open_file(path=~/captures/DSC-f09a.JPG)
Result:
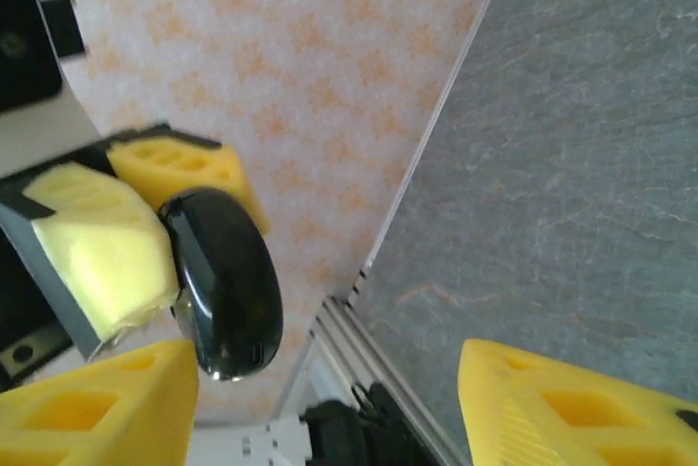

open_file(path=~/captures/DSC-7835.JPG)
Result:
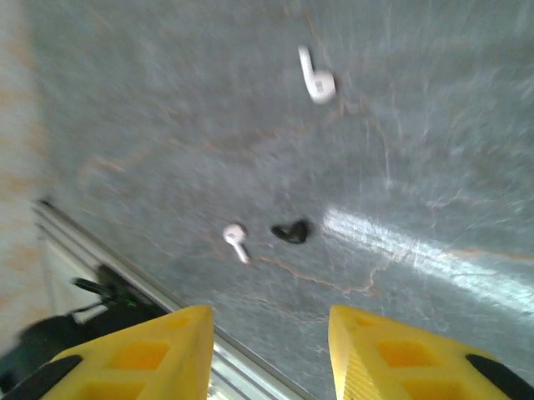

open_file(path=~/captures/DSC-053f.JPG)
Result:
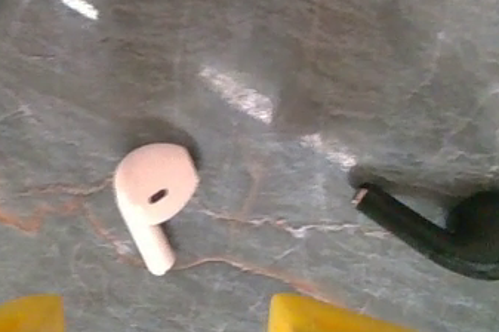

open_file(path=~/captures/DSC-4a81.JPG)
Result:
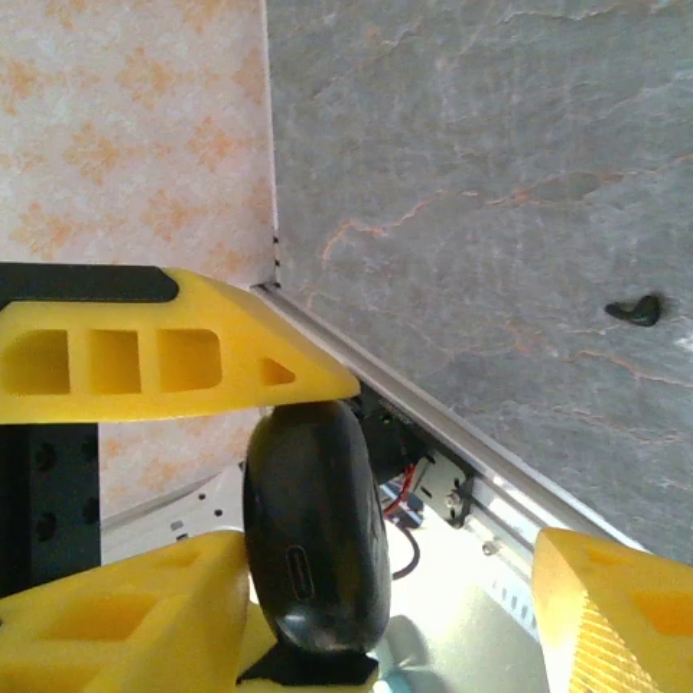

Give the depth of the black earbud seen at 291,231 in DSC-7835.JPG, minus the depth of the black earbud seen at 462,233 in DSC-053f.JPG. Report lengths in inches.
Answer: 5.2 inches
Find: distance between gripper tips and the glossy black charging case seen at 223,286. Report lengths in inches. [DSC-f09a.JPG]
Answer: roughly 1.1 inches
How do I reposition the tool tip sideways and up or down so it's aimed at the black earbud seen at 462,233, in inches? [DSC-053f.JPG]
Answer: right by 2.2 inches, up by 0.2 inches
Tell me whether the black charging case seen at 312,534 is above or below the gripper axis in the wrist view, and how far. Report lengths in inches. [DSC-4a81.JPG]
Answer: up by 0.3 inches
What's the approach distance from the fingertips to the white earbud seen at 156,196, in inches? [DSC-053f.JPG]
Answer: roughly 0.9 inches
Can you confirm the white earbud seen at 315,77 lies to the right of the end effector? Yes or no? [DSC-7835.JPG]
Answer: yes
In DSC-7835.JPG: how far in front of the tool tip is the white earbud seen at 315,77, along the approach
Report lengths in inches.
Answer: roughly 5.6 inches
